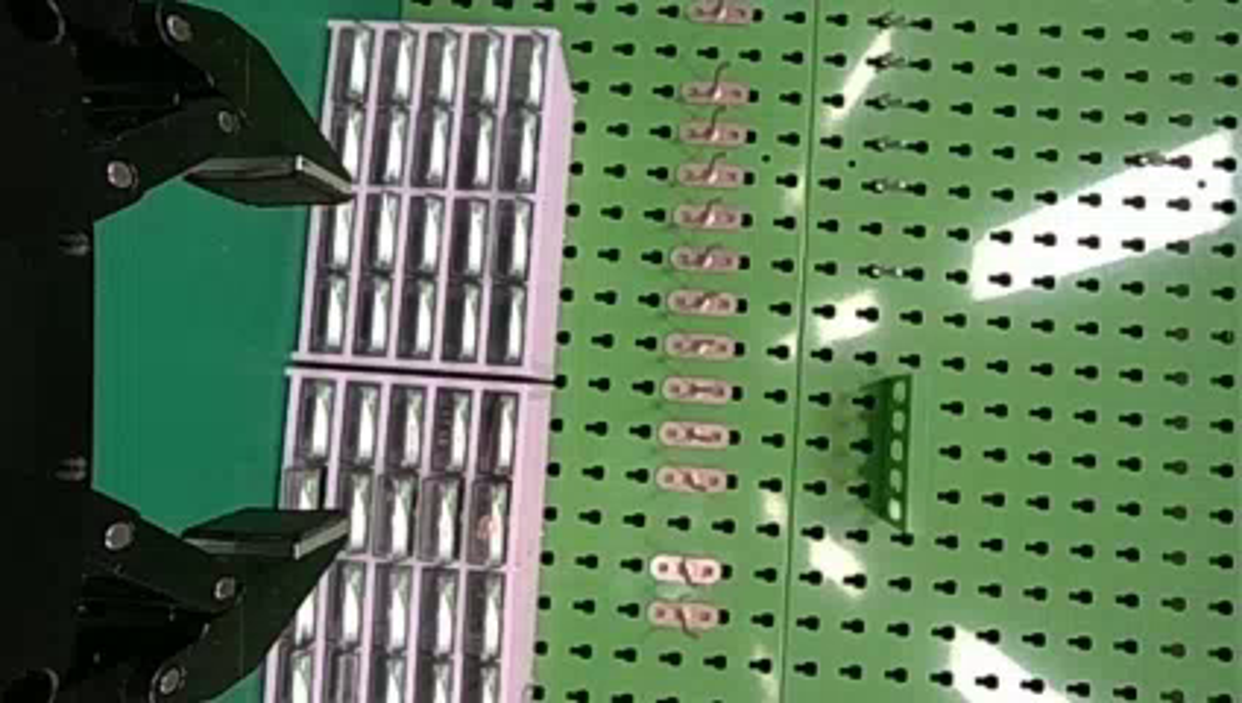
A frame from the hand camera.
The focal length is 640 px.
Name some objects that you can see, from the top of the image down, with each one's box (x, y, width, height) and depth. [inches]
1. silver metal part: [683, 82, 67, 23]; 28.5 in
2. silver metal part: [680, 120, 70, 26]; 28.4 in
3. silver metal part: [677, 158, 70, 32]; 28.3 in
4. silver metal part: [674, 199, 70, 32]; 28.2 in
5. silver metal part: [671, 246, 70, 26]; 28.1 in
6. silver metal part: [668, 290, 73, 26]; 27.9 in
7. silver metal part: [665, 334, 73, 26]; 27.7 in
8. silver metal part: [662, 378, 73, 26]; 27.6 in
9. silver metal part: [659, 422, 70, 29]; 27.5 in
10. silver metal part: [656, 466, 73, 29]; 27.3 in
11. silver metal part: [650, 554, 74, 32]; 27.2 in
12. silver metal part: [647, 600, 74, 36]; 26.9 in

